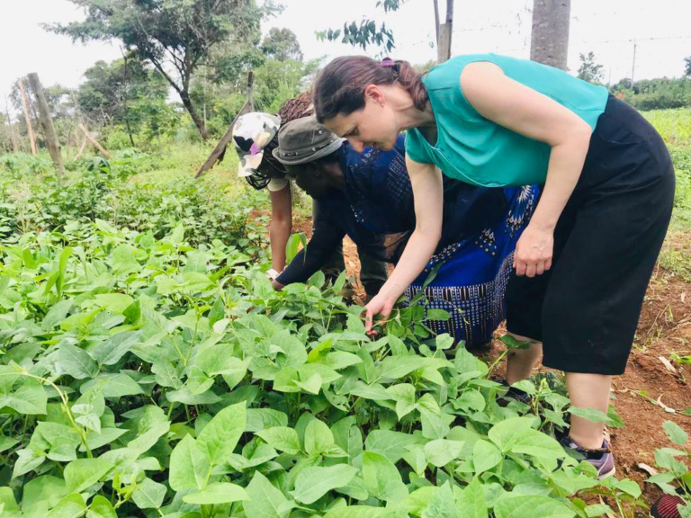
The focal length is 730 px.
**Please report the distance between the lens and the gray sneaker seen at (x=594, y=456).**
Approximately 2.05 m.

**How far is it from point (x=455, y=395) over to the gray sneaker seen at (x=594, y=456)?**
Approximately 0.56 m.

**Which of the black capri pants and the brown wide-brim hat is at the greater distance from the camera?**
The brown wide-brim hat.

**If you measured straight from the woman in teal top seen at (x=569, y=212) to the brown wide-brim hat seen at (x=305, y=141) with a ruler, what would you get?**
Approximately 0.96 m.

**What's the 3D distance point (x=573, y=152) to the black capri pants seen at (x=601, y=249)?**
Approximately 0.29 m.

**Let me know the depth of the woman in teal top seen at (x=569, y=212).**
Approximately 2.13 m.

